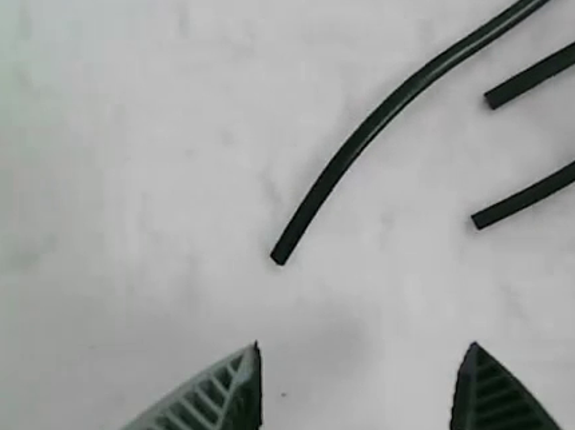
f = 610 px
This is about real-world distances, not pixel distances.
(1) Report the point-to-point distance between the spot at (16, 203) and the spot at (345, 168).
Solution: roughly 8.7 centimetres
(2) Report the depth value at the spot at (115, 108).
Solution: Looks like 15.9 centimetres.
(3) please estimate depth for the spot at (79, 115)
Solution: It's roughly 16.0 centimetres from the lens.
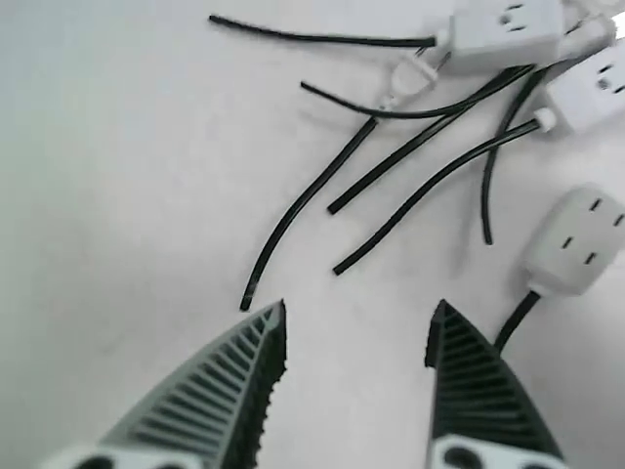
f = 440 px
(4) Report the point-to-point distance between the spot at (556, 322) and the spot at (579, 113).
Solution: roughly 9.7 centimetres
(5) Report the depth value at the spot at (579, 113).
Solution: Looks like 19.6 centimetres.
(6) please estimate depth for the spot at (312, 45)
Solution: It's roughly 22.5 centimetres from the lens.
